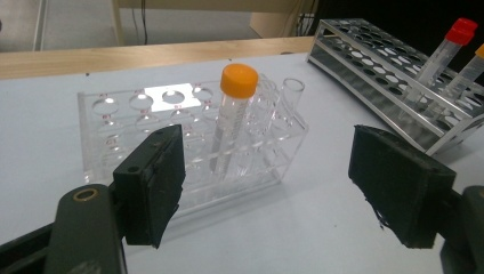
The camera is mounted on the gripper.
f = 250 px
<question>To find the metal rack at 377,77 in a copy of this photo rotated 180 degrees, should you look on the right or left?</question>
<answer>left</answer>
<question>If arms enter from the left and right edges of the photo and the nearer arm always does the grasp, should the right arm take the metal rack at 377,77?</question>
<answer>yes</answer>
